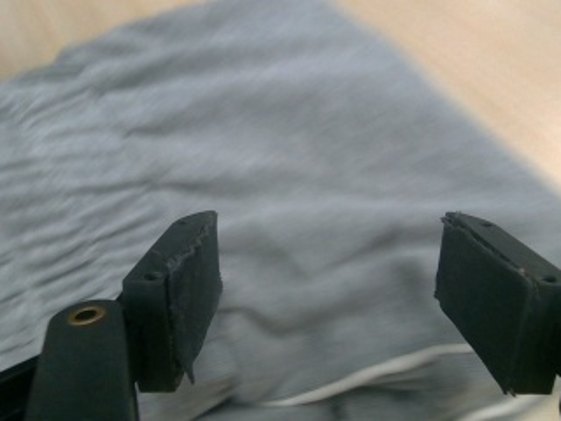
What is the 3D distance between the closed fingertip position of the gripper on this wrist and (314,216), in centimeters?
4.7

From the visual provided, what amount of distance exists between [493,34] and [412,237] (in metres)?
0.15

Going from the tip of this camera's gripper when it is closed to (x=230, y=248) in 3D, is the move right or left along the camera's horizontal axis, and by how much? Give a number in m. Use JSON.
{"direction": "left", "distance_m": 0.033}

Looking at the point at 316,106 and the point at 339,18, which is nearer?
the point at 316,106

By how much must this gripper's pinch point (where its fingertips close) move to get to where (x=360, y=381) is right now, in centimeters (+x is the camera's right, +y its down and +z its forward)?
(1.2, 4.6, 0.4)

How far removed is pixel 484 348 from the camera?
2.99 inches

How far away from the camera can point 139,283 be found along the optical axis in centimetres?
6.5

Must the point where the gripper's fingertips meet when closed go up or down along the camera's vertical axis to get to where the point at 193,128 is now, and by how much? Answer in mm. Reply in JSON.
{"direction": "up", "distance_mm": 46}

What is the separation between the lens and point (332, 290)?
138 millimetres

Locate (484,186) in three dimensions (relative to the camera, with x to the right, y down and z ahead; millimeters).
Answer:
(90, -10, 164)

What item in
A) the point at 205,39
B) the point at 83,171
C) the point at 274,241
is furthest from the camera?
the point at 205,39

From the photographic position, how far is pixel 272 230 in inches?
6.15

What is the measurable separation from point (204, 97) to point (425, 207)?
0.393 ft

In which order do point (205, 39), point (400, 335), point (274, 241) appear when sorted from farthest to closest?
point (205, 39) > point (274, 241) > point (400, 335)

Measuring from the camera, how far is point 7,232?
15.8 cm

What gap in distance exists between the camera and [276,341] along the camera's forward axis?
12.7 cm

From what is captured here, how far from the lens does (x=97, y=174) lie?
6.85 inches

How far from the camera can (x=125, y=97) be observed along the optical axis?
0.20m

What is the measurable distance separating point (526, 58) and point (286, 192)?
0.511 ft

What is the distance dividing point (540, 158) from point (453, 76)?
0.06 metres

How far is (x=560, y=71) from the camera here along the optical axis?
19.7 cm

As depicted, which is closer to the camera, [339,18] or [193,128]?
[193,128]

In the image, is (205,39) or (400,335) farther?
(205,39)

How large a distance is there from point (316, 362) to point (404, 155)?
102 mm

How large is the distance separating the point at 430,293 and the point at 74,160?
0.528ft

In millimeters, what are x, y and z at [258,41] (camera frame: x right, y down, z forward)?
(-12, -93, 210)

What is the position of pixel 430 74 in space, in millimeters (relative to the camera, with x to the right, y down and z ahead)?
(80, -73, 201)
